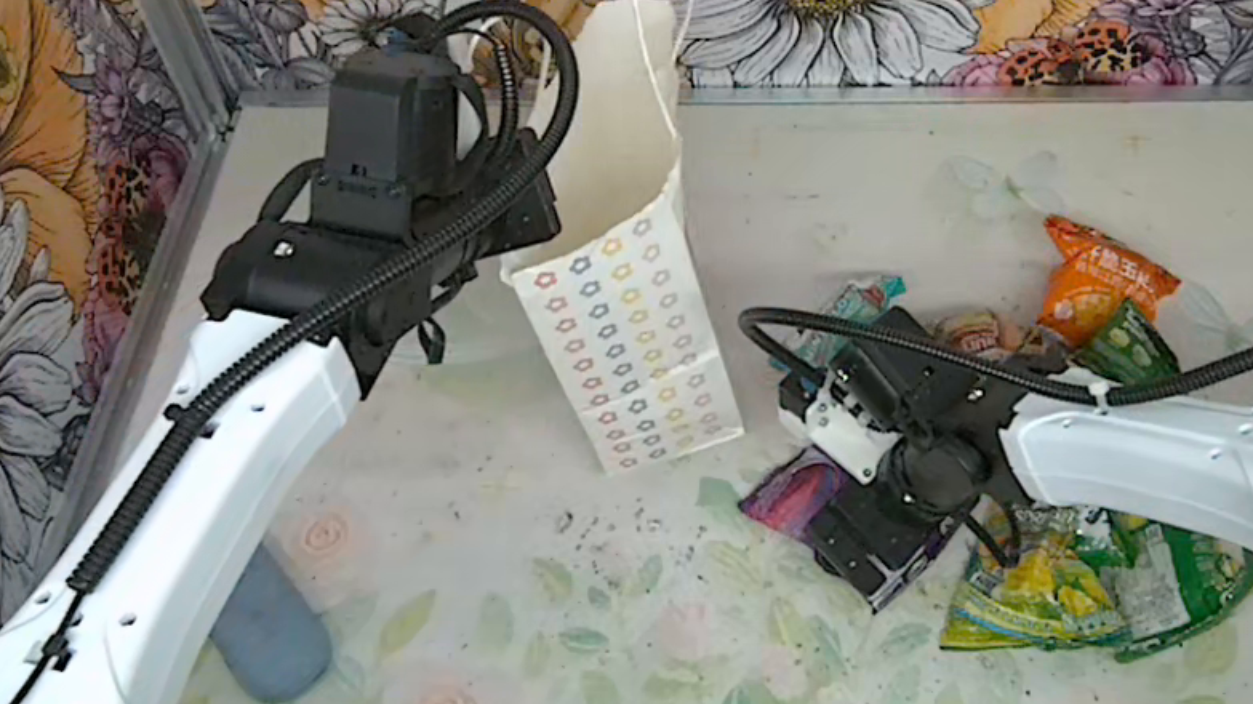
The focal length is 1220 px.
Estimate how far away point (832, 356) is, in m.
0.790
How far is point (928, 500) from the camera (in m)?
0.798
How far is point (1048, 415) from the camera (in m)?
0.645
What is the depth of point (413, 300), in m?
0.581
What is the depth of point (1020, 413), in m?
0.664
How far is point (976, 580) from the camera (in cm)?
89.5
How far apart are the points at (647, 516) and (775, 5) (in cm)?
51.5
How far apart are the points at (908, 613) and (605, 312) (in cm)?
33.3
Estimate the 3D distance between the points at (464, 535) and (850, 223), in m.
0.441
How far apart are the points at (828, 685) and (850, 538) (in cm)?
11.5
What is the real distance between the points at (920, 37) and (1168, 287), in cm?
34.9
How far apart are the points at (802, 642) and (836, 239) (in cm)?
38.2
